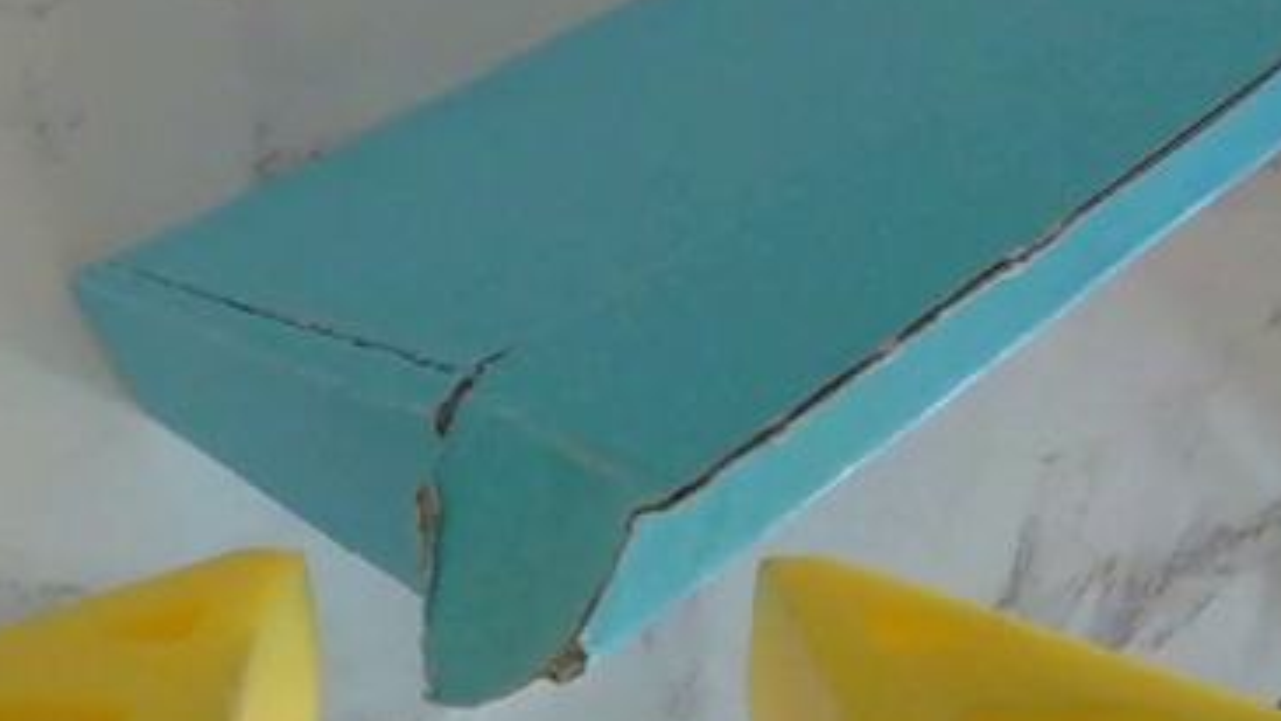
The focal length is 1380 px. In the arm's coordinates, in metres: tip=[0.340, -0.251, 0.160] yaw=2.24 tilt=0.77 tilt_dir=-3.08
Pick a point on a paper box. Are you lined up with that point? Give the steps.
Paper box: at (554, 337)
Where the gripper would land if lowered vertically: (513, 617)
Gap right in the image ≈ 0.014 m
Gap up in the image ≈ 0.019 m
Image right, in the arm's axes = (cos(yaw), sin(yaw)) = (cos(2.24), sin(2.24)) = (-0.620, 0.784)
Image up, in the arm's axes = (-sin(yaw), cos(yaw)) = (-0.784, -0.620)
Move = gap right × image right + gap up × image up = 0.014 × (-0.620, 0.784) + 0.019 × (-0.784, -0.620) = (-0.024, -0.001) m
Goal = tip + move = (0.340, -0.251) + (-0.024, -0.001) = (0.316, -0.252) m
Distance to move = √((-0.024)² + (-0.001)²) = 0.024 m
Lined up (within 0.02 m)? 0.024 ≥ 0.02, so no
